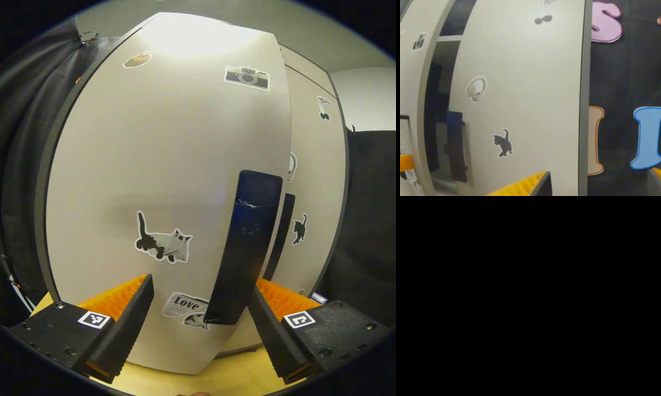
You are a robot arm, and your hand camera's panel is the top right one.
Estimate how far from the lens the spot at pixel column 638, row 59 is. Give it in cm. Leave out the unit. 65.0
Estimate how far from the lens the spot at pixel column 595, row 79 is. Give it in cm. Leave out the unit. 66.8
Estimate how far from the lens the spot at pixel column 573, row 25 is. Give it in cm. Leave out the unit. 34.2
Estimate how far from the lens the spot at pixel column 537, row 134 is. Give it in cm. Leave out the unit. 32.2
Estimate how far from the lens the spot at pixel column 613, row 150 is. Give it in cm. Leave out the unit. 63.9
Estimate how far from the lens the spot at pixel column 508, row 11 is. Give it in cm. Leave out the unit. 36.4
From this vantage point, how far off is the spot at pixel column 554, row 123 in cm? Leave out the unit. 32.1
